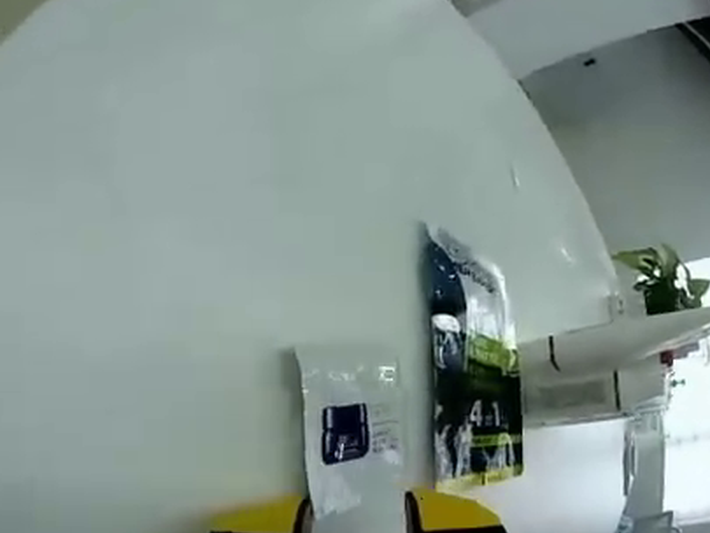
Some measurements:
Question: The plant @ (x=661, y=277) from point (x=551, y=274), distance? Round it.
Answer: around 32 in

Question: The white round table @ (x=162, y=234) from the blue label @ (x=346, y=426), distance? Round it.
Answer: around 4 in

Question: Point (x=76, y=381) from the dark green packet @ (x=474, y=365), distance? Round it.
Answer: around 8 in

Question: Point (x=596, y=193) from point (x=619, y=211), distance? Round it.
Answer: around 9 in

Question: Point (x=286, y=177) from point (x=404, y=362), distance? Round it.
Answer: around 4 in

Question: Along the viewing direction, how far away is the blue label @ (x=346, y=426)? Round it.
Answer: around 5 in

